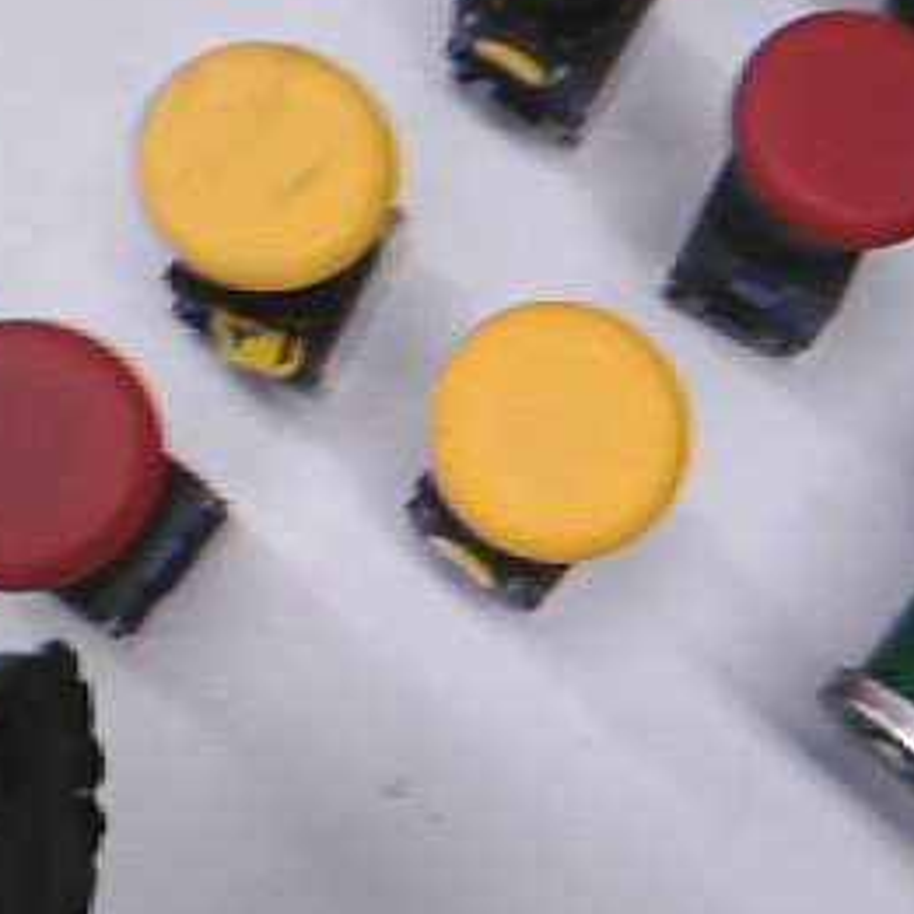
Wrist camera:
With x growing to the right, is centre_x minus the yellow button @ column 264, row 148's x less than zero?
=> No.
Taking x as the pixel column, increasing rightward, which object would argmin over x return: the large red button @ column 849, row 117 or the yellow button @ column 264, row 148?
=> The yellow button.
